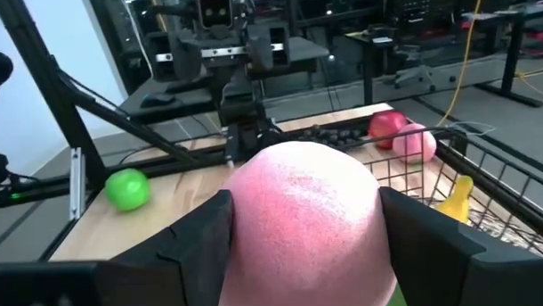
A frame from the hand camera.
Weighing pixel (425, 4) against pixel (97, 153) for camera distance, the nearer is pixel (97, 153).
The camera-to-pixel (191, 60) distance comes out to 0.37 m.
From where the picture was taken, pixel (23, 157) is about 2.85 m away.
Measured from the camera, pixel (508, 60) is 2.55 m away.
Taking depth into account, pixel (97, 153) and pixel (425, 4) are 2.20 m apart.
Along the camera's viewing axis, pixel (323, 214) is 0.09 m out.
